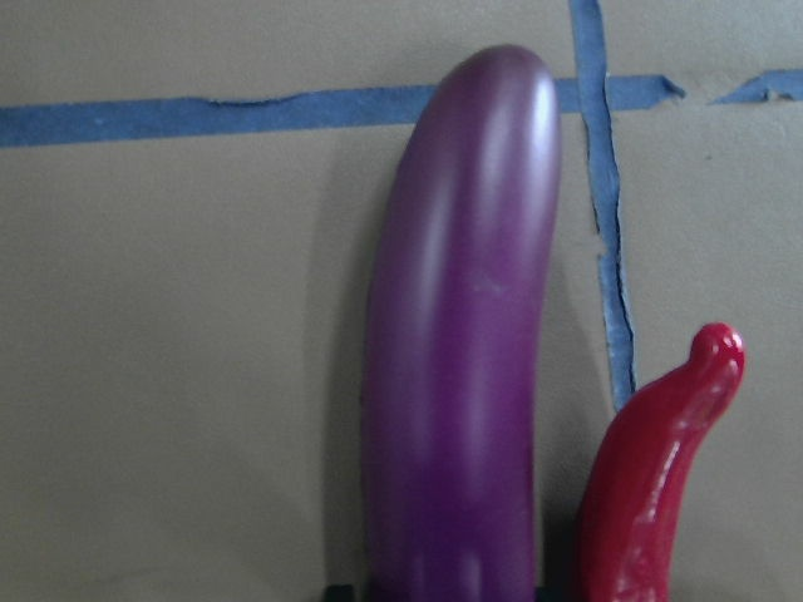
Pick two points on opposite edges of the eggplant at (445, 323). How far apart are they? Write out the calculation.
Actual span ≈ 4.0 cm
Edge pixels: (368, 319), (538, 329)
Apparent span = √((538 − 368)² + (329 − 319)²) = 170 px
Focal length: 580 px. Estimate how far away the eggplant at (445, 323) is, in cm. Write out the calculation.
Distance = focal length × actual span / apparent span = 580 × 4.0 / 170 = 13.6 cm
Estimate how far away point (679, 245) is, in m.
0.178
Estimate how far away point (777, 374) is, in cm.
18.5
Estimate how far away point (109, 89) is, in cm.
14.7
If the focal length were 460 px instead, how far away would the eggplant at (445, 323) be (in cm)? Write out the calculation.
Distance = focal length × actual span / apparent span = 460 × 4.0 / 170 = 10.8 cm
